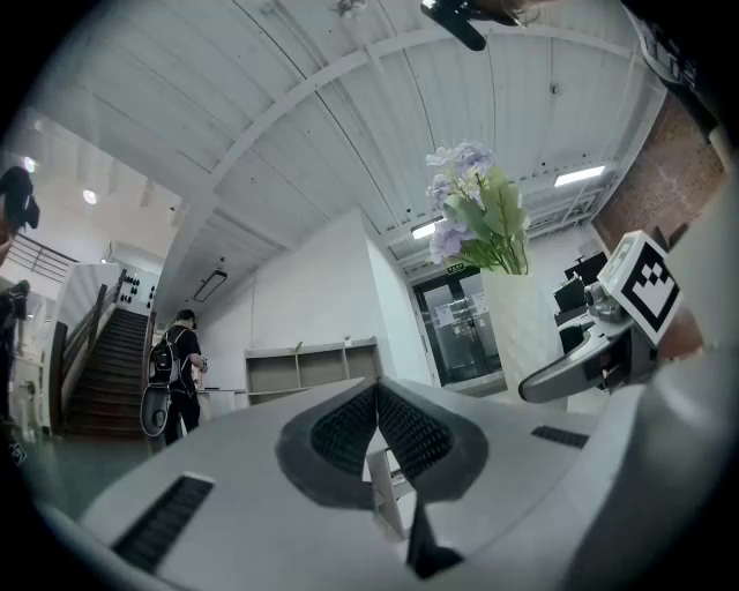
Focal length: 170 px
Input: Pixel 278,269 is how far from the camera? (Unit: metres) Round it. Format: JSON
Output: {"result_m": 2.2}
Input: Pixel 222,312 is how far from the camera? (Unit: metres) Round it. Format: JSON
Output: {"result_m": 2.7}
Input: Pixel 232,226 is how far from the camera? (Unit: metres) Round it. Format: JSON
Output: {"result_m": 1.7}
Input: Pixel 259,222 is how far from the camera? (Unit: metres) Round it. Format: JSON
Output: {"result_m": 1.6}
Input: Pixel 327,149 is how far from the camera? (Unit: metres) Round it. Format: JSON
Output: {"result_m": 1.3}
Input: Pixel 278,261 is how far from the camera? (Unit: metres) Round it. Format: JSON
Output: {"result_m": 2.2}
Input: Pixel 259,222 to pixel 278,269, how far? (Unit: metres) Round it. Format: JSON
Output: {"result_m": 0.7}
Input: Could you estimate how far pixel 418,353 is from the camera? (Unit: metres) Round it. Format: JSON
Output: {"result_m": 2.2}
